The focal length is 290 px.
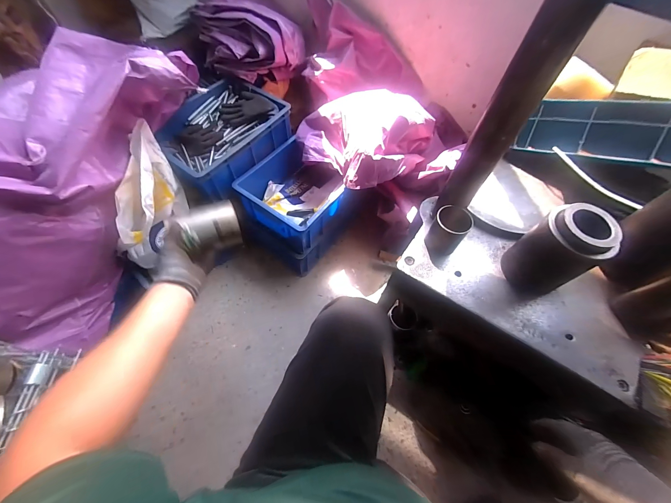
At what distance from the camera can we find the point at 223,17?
94.4 cm

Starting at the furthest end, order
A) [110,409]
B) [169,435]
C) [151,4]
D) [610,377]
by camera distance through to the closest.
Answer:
[151,4] → [169,435] → [610,377] → [110,409]

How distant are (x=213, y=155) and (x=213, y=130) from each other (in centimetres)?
9.8

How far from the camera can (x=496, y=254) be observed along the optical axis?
626 mm

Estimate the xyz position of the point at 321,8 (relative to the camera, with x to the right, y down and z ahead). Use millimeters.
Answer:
(-48, -825, 969)

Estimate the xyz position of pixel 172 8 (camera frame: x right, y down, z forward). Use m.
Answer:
(-0.583, -0.869, 1.023)

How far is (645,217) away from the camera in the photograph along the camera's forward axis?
581 millimetres

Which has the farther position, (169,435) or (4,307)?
(169,435)

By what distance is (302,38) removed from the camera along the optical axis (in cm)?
104.2

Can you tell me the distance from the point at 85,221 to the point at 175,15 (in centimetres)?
86.7

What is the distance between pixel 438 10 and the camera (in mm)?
894

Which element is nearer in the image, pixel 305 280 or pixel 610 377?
pixel 610 377

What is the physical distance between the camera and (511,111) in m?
0.434

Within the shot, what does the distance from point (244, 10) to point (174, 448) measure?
51.47 inches

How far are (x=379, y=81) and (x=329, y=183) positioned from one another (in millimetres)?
427

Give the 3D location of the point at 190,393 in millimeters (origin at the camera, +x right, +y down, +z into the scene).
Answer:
(-429, 423, 849)

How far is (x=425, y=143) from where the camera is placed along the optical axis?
0.959 m

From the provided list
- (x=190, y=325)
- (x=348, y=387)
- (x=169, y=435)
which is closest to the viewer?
(x=348, y=387)

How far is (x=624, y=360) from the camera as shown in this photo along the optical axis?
1.691ft

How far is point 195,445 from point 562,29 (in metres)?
1.129

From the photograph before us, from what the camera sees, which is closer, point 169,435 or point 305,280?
point 169,435

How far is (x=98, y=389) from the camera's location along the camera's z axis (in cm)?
34.5

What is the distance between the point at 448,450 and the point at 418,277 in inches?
23.53
